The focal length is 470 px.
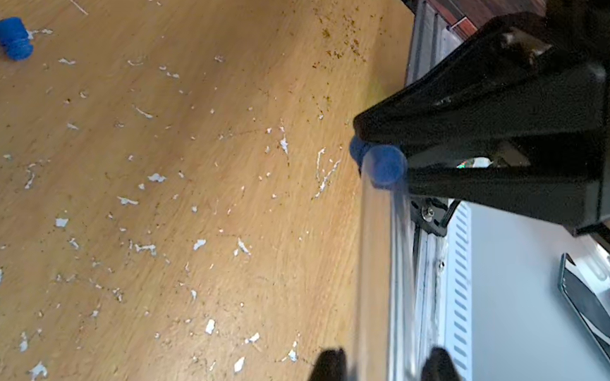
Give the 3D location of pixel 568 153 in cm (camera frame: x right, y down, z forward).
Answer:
(9.0, -1.1, 15.1)

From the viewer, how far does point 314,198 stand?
425 mm

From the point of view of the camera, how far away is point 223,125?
15.32 inches

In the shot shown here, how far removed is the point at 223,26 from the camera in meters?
0.43

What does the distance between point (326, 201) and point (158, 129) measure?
0.15 m

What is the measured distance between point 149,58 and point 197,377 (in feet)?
0.68

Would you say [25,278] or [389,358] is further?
[25,278]

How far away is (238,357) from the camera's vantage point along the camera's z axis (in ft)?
1.10

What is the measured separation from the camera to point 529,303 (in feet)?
1.93

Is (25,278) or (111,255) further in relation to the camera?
(111,255)

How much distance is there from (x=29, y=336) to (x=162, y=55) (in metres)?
0.19

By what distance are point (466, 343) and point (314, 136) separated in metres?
0.24

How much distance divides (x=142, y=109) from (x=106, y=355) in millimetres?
147

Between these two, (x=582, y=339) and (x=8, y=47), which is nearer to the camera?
(x=8, y=47)

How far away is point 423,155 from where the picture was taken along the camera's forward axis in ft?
0.54

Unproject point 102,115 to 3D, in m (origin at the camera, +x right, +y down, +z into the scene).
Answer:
(-0.129, -0.048, 0.328)

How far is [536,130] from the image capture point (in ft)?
0.47

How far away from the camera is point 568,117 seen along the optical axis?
0.14 m

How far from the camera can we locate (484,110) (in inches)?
5.74

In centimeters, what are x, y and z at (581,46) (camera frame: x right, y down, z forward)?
(9.0, -4.3, 13.8)

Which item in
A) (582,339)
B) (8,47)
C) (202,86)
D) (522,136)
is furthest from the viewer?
(582,339)

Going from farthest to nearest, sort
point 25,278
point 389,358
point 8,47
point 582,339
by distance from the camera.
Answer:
point 582,339
point 8,47
point 25,278
point 389,358
